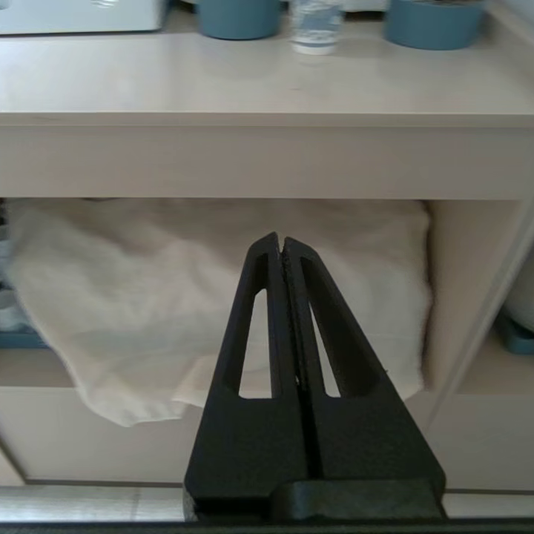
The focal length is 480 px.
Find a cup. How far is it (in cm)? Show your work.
Location: (309, 39)
Edge pixels: (292, 26), (340, 27)
Span in pixels = sqrt((340 - 292)^2 + (27 - 26)^2) = 48 px
Actual span: about 5.6 cm
Depth = focal length * actual span / span in pixels = 480 * 5.6 / 48 = 56.0 cm
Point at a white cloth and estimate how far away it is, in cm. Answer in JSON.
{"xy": [124, 268], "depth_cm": 78.2}
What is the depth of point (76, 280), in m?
0.788
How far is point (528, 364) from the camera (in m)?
0.839
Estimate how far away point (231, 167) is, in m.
0.513
